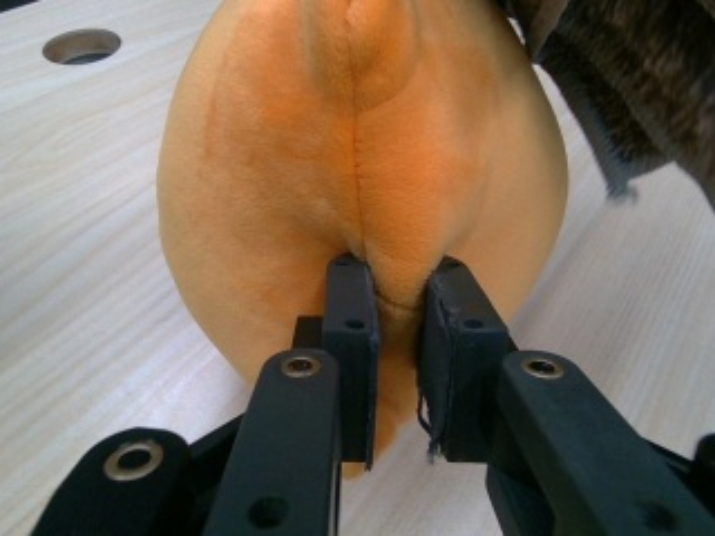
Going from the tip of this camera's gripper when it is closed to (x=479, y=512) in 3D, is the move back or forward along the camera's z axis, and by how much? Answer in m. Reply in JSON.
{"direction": "forward", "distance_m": 0.042}

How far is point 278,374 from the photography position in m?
0.070

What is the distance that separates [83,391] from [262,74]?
0.467 ft

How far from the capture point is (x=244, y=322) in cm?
11.0

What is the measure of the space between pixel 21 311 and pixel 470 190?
0.187m

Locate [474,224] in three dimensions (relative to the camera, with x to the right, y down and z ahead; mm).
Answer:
(24, -9, 101)

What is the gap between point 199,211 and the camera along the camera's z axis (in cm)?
9.9

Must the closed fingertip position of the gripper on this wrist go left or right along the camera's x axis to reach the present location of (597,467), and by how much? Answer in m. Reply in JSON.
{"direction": "right", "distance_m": 0.018}

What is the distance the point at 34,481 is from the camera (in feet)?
0.500

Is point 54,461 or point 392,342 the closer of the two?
point 392,342

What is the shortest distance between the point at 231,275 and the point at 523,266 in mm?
74

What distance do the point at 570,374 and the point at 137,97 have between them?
296 mm

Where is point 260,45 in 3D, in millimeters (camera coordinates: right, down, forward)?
(-17, -39, 84)

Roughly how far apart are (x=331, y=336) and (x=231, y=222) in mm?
36

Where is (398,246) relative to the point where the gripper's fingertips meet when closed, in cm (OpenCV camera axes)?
(0.0, -1.2, -2.2)

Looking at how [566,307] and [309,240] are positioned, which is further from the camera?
[566,307]

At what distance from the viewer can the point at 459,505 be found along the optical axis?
0.512ft

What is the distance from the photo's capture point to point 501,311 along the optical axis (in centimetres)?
13.2

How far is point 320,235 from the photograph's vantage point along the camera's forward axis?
3.76 inches

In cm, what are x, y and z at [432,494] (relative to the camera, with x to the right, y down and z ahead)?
(2.4, 7.4, 15.8)

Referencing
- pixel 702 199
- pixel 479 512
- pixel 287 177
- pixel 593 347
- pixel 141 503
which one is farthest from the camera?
pixel 702 199

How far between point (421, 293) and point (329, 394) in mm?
36

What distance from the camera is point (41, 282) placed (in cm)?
20.0

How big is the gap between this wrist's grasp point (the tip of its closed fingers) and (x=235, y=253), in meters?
0.037

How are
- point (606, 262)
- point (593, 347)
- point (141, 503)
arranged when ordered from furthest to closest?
point (606, 262) → point (593, 347) → point (141, 503)

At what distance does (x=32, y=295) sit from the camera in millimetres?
195

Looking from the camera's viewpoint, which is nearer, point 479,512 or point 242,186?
point 242,186
